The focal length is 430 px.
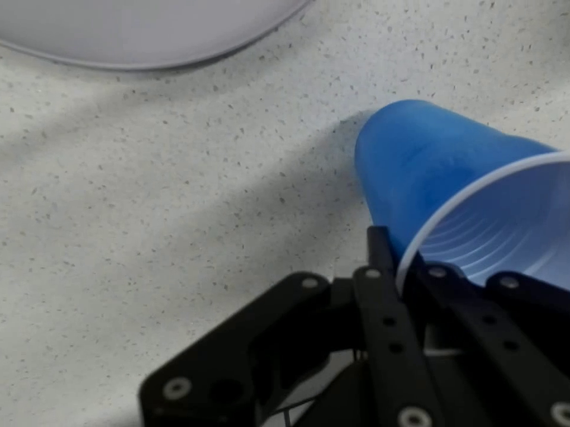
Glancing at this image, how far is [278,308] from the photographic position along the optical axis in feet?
0.36

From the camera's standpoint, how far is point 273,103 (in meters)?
0.25

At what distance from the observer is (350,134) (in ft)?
0.88

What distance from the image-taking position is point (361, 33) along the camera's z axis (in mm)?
234

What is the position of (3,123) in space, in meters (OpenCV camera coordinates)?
(-0.149, -0.048, 0.237)

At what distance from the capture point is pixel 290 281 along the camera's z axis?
0.12m

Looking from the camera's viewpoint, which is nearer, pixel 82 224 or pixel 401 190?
pixel 401 190

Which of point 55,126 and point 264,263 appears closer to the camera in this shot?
point 55,126

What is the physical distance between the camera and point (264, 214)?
294 mm

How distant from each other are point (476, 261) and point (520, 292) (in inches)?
3.68

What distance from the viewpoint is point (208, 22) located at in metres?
0.21

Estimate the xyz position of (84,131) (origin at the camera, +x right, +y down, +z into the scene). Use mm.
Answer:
(-111, -45, 245)

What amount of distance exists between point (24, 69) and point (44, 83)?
0.01 metres

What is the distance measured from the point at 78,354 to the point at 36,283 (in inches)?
3.06

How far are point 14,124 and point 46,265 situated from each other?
99 mm

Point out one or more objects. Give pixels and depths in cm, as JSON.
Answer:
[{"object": "cup", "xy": [421, 157], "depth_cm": 15.9}]

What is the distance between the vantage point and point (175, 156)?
261 mm
